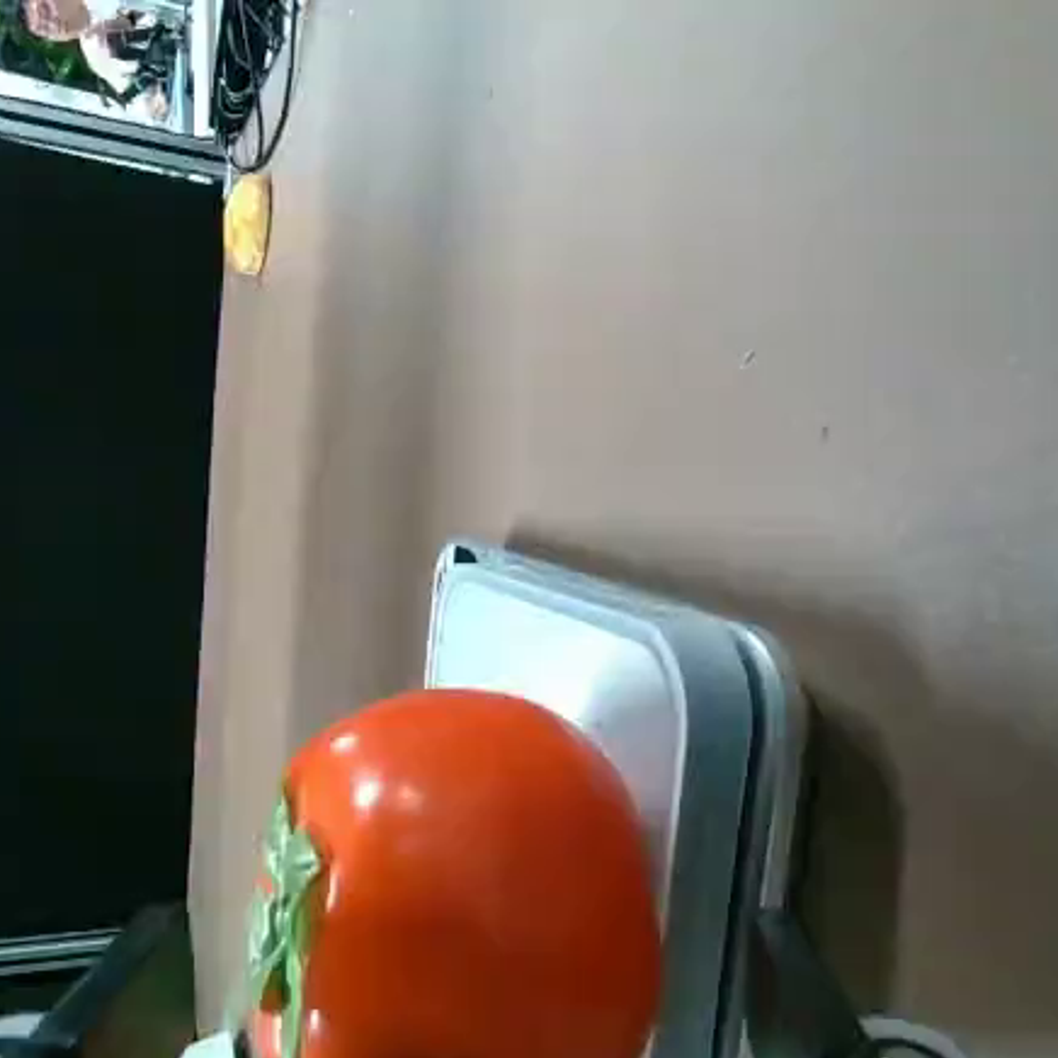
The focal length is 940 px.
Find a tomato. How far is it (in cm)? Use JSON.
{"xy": [467, 1005], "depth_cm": 13.6}
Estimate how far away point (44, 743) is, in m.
1.210
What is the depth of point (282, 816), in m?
0.162
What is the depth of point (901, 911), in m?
0.166
